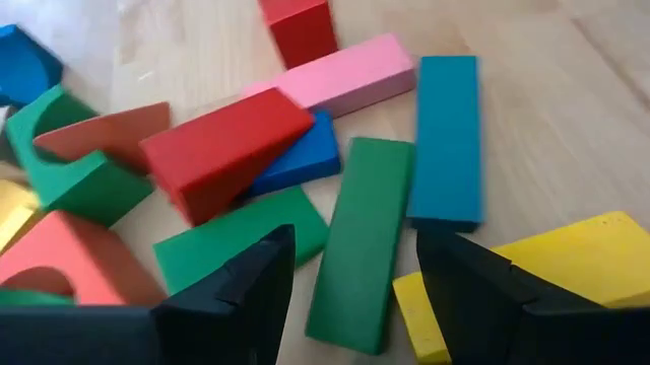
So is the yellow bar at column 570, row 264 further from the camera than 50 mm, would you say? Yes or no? yes
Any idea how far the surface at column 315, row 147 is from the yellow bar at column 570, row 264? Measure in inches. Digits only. 3.7
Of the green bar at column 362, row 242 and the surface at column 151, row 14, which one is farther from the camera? surface at column 151, row 14
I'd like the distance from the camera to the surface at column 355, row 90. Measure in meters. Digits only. 0.140
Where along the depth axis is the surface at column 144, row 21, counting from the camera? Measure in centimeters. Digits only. 20.8
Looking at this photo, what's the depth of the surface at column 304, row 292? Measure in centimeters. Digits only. 12.2
